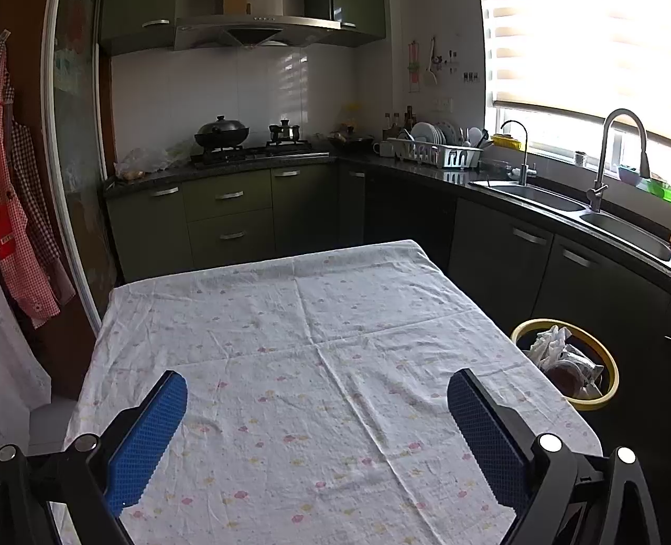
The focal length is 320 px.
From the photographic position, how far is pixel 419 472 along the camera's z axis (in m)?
0.24

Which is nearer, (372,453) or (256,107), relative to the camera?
(372,453)

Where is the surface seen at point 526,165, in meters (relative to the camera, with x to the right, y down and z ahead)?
(0.809, -0.455, 1.144)

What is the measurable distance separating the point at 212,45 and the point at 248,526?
7.221ft

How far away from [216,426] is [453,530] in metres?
0.25

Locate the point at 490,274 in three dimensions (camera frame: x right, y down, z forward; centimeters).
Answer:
(52.1, 0.3, 100.1)

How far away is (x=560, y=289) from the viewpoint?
76.0 centimetres

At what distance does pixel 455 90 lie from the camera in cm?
147.6

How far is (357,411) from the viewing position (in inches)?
12.25

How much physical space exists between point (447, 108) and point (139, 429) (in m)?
1.90

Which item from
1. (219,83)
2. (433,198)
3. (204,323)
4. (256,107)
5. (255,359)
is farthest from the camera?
(256,107)

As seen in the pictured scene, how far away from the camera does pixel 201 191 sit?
1.45 m

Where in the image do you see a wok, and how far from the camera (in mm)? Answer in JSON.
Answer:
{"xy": [222, 132], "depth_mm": 1518}

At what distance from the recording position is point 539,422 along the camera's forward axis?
28.0 centimetres

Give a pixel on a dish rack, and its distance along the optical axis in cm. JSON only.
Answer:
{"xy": [436, 150], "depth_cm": 137.6}

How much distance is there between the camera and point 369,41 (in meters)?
1.77

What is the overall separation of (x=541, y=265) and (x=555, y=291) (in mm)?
85

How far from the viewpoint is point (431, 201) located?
1.18 metres

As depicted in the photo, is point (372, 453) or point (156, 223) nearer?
point (372, 453)
